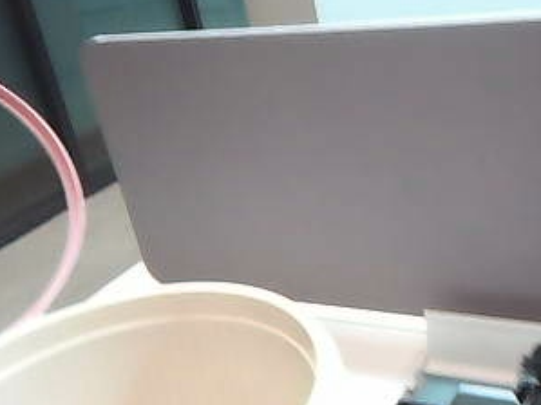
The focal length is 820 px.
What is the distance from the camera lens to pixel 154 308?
538 millimetres

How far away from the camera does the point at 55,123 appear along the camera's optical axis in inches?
147.82

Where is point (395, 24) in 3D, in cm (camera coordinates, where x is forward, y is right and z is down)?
(75.5, 11.4, -16.3)

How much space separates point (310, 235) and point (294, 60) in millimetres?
202

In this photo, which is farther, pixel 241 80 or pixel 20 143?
pixel 20 143

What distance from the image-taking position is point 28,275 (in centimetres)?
322.3

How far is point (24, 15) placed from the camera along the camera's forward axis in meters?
3.60

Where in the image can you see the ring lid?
(8, 140)

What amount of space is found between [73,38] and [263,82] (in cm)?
314.6

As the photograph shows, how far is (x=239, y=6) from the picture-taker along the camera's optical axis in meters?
4.70

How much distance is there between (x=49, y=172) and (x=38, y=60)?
47.7cm

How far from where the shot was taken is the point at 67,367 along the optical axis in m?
0.53

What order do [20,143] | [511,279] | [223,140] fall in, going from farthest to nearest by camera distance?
1. [20,143]
2. [223,140]
3. [511,279]

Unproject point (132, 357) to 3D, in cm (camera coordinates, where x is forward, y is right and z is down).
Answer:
(54.2, -8.8, 10.0)

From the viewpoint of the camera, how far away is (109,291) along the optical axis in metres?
1.17

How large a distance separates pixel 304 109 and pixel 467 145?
17.6cm

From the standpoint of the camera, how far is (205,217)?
1.00 meters
